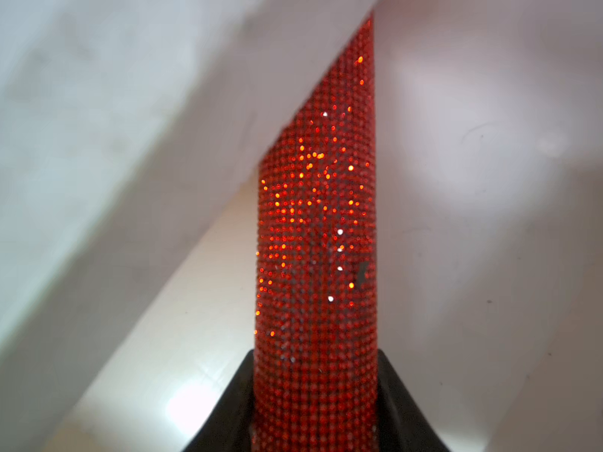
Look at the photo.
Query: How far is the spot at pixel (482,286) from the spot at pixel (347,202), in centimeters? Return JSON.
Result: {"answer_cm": 7}
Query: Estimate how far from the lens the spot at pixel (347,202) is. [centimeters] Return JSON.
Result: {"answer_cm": 7}
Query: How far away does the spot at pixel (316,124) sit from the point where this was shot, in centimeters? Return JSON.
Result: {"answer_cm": 7}
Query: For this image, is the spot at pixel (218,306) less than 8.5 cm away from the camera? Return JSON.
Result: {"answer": false}
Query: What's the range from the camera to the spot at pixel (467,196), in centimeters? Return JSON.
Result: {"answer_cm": 9}
